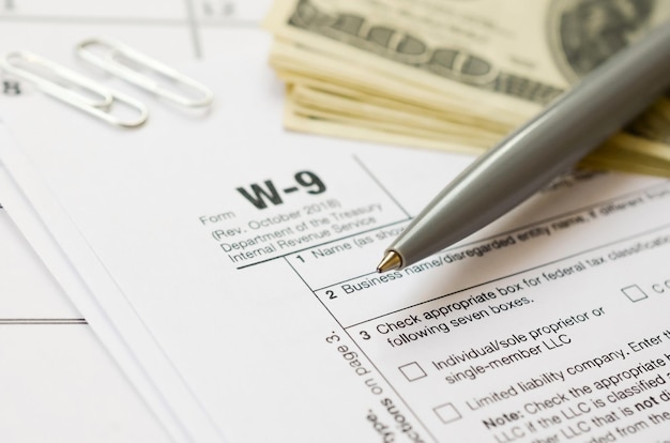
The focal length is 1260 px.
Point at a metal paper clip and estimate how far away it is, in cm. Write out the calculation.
Position in the image: (142, 62)
Opposite edges: (79, 44), (211, 102)
Apparent size = sqrt((211 - 79)^2 + (102 - 44)^2) = 144 px
True size: about 2.9 cm
Depth = focal length * true size / apparent size = 1260 * 2.9 / 144 = 25.4 cm
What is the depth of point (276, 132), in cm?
24.3
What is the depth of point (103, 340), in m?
0.20
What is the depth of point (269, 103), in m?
0.25
